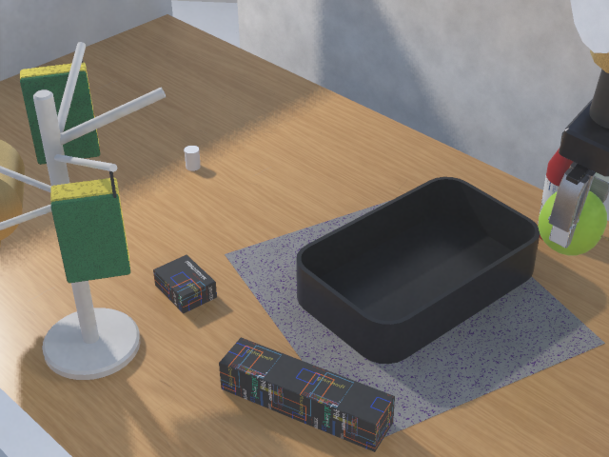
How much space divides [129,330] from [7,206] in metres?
0.20

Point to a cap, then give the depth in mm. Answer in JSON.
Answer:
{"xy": [192, 158], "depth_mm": 1403}

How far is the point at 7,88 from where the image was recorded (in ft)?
5.31

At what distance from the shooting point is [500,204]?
48.75 inches

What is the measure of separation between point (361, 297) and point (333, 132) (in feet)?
1.27

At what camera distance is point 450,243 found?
1.27 meters

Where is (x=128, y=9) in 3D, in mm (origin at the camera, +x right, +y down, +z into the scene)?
(-318, -395, 1768)

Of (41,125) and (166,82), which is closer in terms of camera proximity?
(41,125)

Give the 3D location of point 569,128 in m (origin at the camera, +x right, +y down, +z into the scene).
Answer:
(0.257, -0.097, 0.949)

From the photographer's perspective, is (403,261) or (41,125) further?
(403,261)

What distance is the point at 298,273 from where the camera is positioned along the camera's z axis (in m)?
1.15

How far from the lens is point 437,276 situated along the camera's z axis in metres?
1.22

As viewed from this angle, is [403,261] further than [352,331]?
Yes

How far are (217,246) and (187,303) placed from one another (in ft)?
0.43

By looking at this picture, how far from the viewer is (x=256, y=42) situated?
2.00 m

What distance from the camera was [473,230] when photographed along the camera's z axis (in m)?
1.29

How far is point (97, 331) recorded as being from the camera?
1.11 m

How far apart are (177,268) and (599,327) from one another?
508 millimetres
